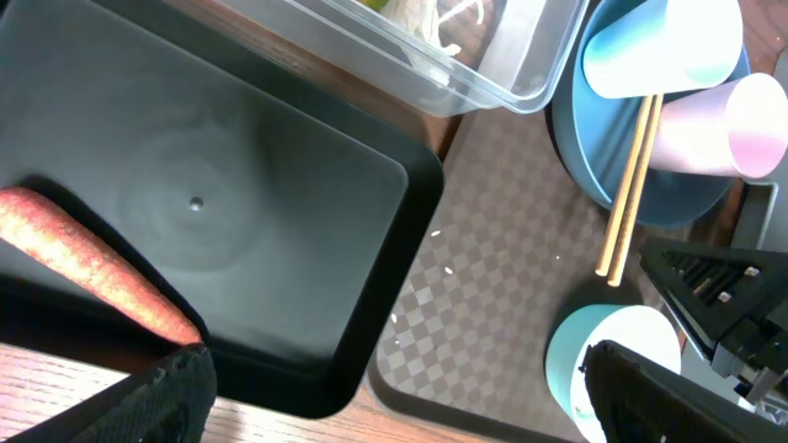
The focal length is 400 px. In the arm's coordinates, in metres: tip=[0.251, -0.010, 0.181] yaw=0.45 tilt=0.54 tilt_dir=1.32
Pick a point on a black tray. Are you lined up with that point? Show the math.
Black tray: at (259, 195)
Spot straight below the gripper: (295, 256)
Offset right in the image: about -0.023 m
Offset up in the image: about 0.042 m
Image right, in the arm's axes = (cos(yaw), sin(yaw)) = (cos(0.45), sin(0.45)) = (0.900, 0.435)
Image up, in the arm's axes = (-sin(yaw), cos(yaw)) = (-0.435, 0.900)
Move = offset right * image right + offset up * image up = -0.023 * (0.900, 0.435) + 0.042 * (-0.435, 0.900) = (-0.039, 0.028) m
New position = tip + move = (0.251, -0.010) + (-0.039, 0.028) = (0.212, 0.018) m
Distance to move = sqrt((-0.039)^2 + 0.028^2) = 0.048 m
Lined up (within 0.02 m)? 0.048 >= 0.02, so no
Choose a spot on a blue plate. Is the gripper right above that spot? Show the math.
Blue plate: at (592, 118)
Spot straight below the gripper: (295, 256)
Offset right in the image: about 0.251 m
Offset up in the image: about 0.113 m
Image right, in the arm's axes = (cos(yaw), sin(yaw)) = (cos(0.45), sin(0.45)) = (0.900, 0.435)
Image up, in the arm's axes = (-sin(yaw), cos(yaw)) = (-0.435, 0.900)
Move = offset right * image right + offset up * image up = 0.251 * (0.900, 0.435) + 0.113 * (-0.435, 0.900) = (0.177, 0.211) m
New position = tip + move = (0.251, -0.010) + (0.177, 0.211) = (0.428, 0.201) m
Distance to move = sqrt(0.177^2 + 0.211^2) = 0.275 m
Lined up (within 0.02 m)? 0.275 >= 0.02, so no
